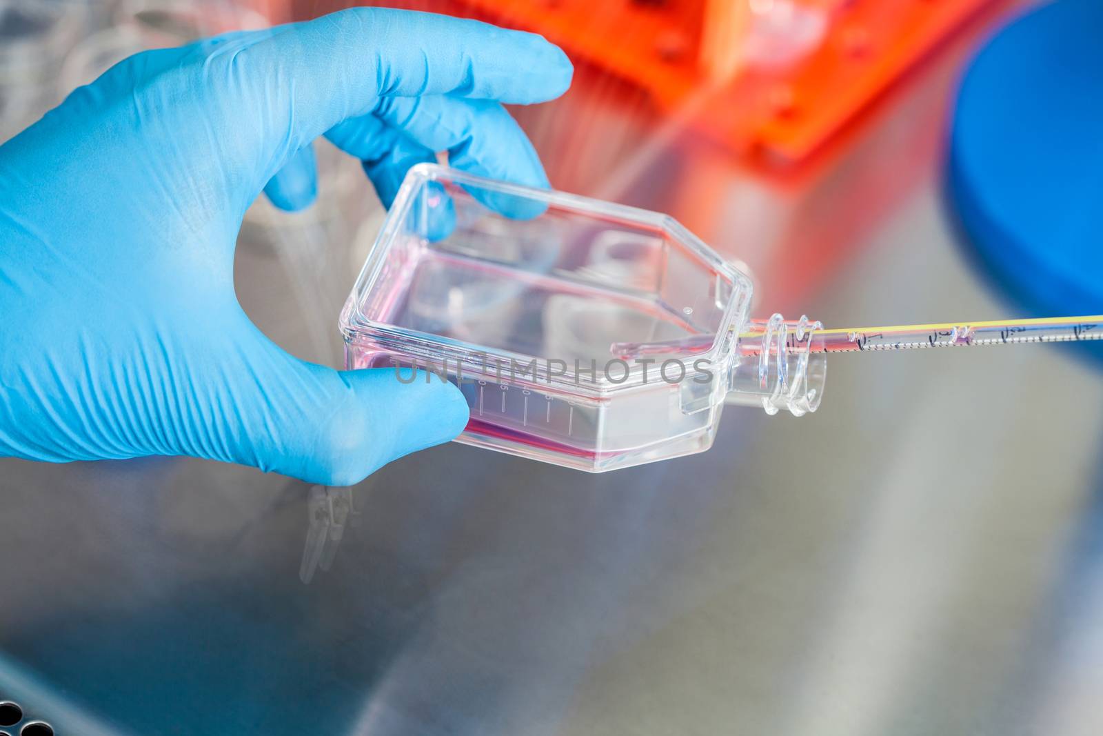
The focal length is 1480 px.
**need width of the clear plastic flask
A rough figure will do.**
about 0.05 meters

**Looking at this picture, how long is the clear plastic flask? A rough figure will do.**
about 0.08 meters

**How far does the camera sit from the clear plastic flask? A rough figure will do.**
about 0.27 meters

